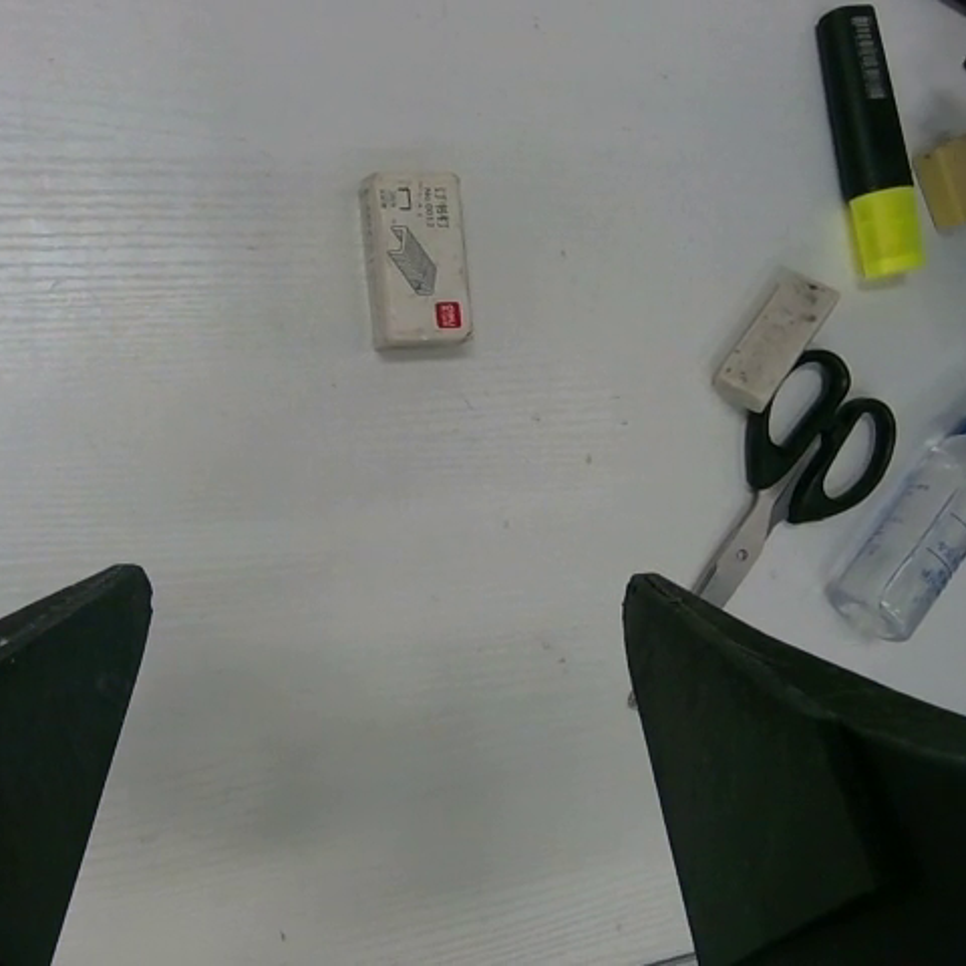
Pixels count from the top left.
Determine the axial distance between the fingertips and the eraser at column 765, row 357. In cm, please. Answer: 14.1
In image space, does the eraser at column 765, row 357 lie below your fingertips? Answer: No
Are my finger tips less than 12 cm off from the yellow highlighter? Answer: No
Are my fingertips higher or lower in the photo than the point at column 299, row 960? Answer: Higher
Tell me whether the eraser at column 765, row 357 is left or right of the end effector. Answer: right
